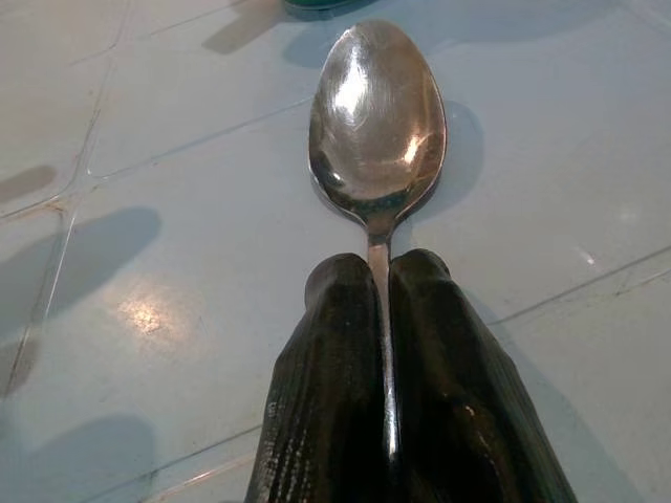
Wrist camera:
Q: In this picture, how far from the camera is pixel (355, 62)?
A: 5 inches.
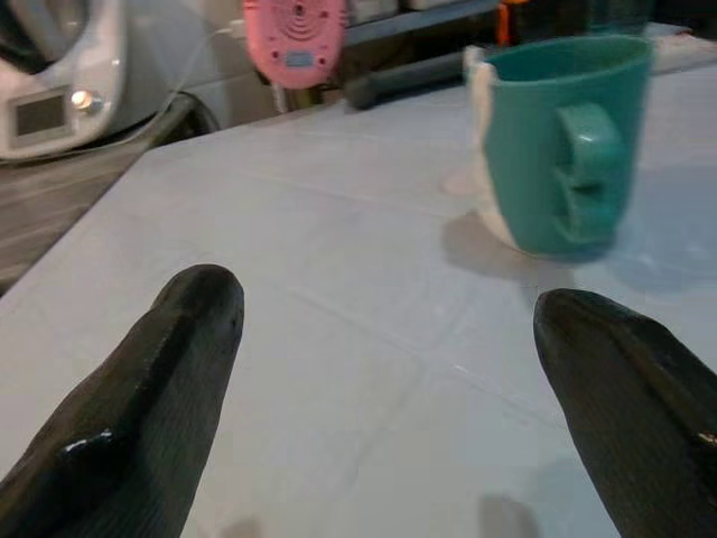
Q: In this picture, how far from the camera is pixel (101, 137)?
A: 28 inches.
